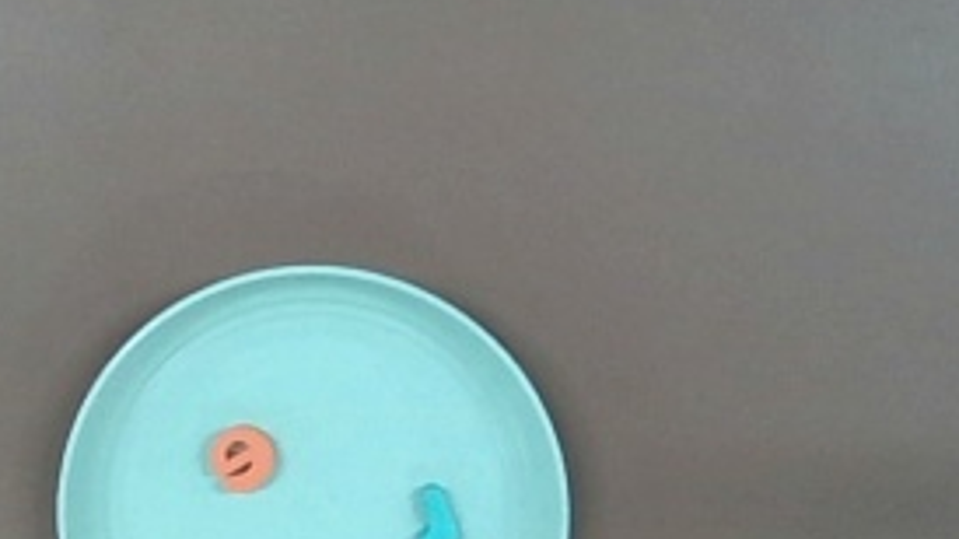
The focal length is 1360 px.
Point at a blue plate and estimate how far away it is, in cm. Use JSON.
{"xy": [316, 488], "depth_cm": 54.2}
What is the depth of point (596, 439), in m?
0.543
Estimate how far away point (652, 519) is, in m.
0.549
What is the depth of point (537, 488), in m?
0.529
